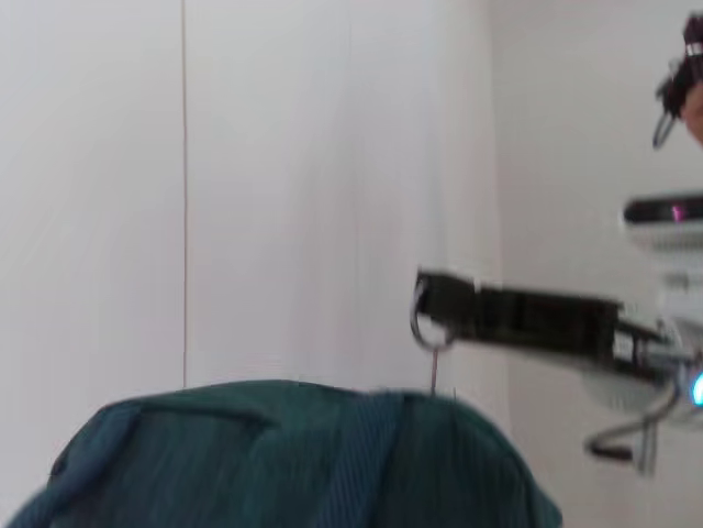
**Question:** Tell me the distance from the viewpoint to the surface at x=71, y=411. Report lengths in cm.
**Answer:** 52.3 cm or so.

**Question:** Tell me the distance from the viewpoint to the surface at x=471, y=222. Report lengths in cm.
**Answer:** 137.8 cm or so.

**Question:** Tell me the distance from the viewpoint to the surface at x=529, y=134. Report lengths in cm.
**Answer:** 155.2 cm or so.

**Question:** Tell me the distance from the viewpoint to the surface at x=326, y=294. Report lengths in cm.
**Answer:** 85.7 cm or so.

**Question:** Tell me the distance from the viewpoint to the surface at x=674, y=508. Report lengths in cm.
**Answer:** 134.0 cm or so.

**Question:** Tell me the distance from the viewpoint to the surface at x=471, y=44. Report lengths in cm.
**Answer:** 148.1 cm or so.

